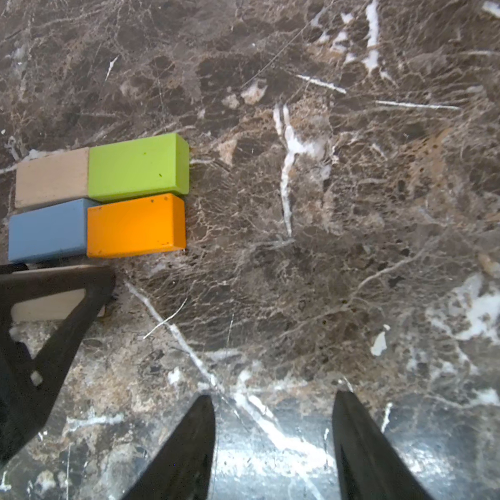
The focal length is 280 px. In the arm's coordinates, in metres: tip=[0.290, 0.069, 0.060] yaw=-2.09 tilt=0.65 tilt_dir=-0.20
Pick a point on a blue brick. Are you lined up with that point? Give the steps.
Blue brick: at (47, 231)
Spot straight below the gripper: (300, 368)
Offset right in the image ≈ -0.156 m
Offset up in the image ≈ 0.070 m
Image right, in the arm's axes = (cos(yaw), sin(yaw)) = (cos(-2.09), sin(-2.09)) = (-0.496, -0.868)
Image up, in the arm's axes = (-sin(yaw), cos(yaw)) = (0.868, -0.496)
Move = offset right × image right + offset up × image up = -0.156 × (-0.496, -0.868) + 0.070 × (0.868, -0.496) = (0.138, 0.101) m
New position = tip + move = (0.290, 0.069) + (0.138, 0.101) = (0.428, 0.170) m
Length of the move = √(0.138² + 0.101²) = 0.171 m
Lined up (within 0.02 m)? 0.171 ≥ 0.02, so no
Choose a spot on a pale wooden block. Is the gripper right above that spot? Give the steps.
Pale wooden block: at (50, 178)
Spot straight below the gripper: (300, 368)
Offset right in the image ≈ -0.158 m
Offset up in the image ≈ 0.102 m
Image right, in the arm's axes = (cos(yaw), sin(yaw)) = (cos(-2.09), sin(-2.09)) = (-0.496, -0.868)
Image up, in the arm's axes = (-sin(yaw), cos(yaw)) = (0.868, -0.496)
Move = offset right × image right + offset up × image up = -0.158 × (-0.496, -0.868) + 0.102 × (0.868, -0.496) = (0.167, 0.087) m
New position = tip + move = (0.290, 0.069) + (0.167, 0.087) = (0.457, 0.156) m
Length of the move = √(0.167² + 0.087²) = 0.188 m
Lined up (within 0.02 m)? 0.188 ≥ 0.02, so no
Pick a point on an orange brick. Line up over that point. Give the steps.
Orange brick: at (139, 226)
Spot straight below the gripper: (300, 368)
Offset right in the image ≈ -0.089 m
Offset up in the image ≈ 0.070 m
Image right, in the arm's axes = (cos(yaw), sin(yaw)) = (cos(-2.09), sin(-2.09)) = (-0.496, -0.868)
Image up, in the arm's axes = (-sin(yaw), cos(yaw)) = (0.868, -0.496)
Move = offset right × image right + offset up × image up = -0.089 × (-0.496, -0.868) + 0.070 × (0.868, -0.496) = (0.105, 0.043) m
New position = tip + move = (0.290, 0.069) + (0.105, 0.043) = (0.395, 0.112) m
Length of the move = √(0.105² + 0.043²) = 0.113 m
Lined up before the move (within 0.02 m)? 0.113 ≥ 0.02, so no
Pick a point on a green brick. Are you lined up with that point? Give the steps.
Green brick: at (141, 167)
Spot straight below the gripper: (300, 368)
Offset right in the image ≈ -0.089 m
Offset up in the image ≈ 0.102 m
Image right, in the arm's axes = (cos(yaw), sin(yaw)) = (cos(-2.09), sin(-2.09)) = (-0.496, -0.868)
Image up, in the arm's axes = (-sin(yaw), cos(yaw)) = (0.868, -0.496)
Move = offset right × image right + offset up × image up = -0.089 × (-0.496, -0.868) + 0.102 × (0.868, -0.496) = (0.133, 0.027) m
New position = tip + move = (0.290, 0.069) + (0.133, 0.027) = (0.423, 0.096) m
Length of the move = √(0.133² + 0.027²) = 0.136 m
Lined up (within 0.02 m)? 0.136 ≥ 0.02, so no
